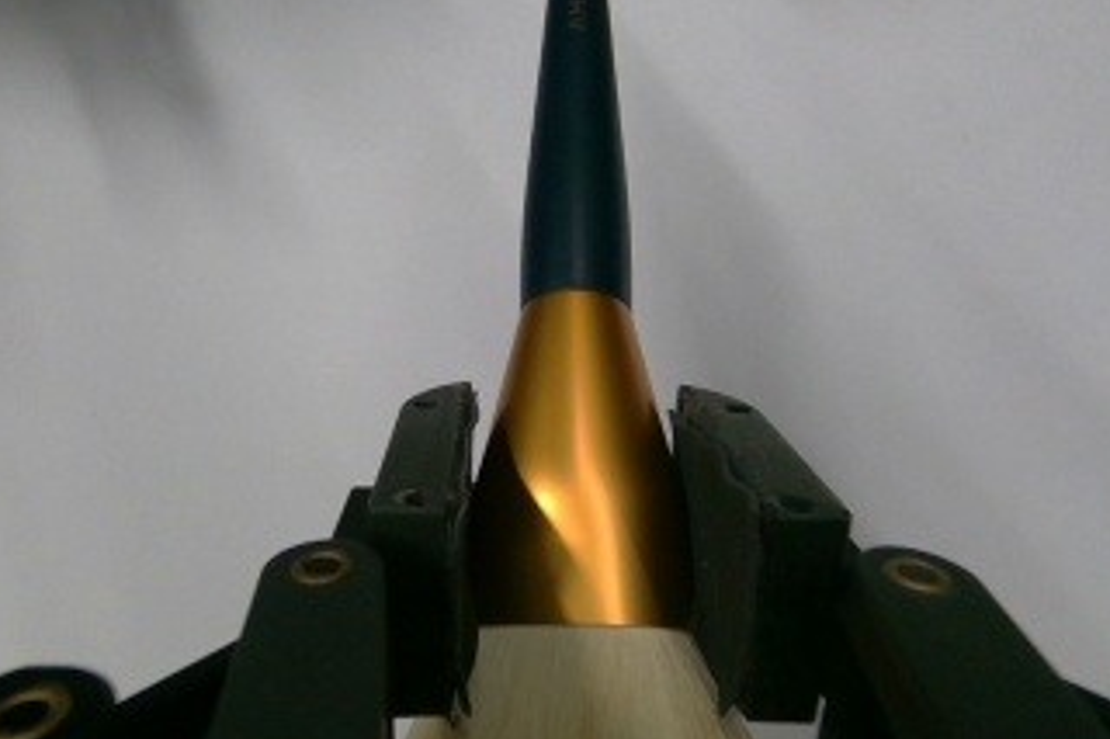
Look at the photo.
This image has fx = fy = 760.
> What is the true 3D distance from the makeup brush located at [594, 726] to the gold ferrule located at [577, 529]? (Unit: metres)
0.020 m
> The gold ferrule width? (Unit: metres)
0.021 m
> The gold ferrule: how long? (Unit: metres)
0.038 m
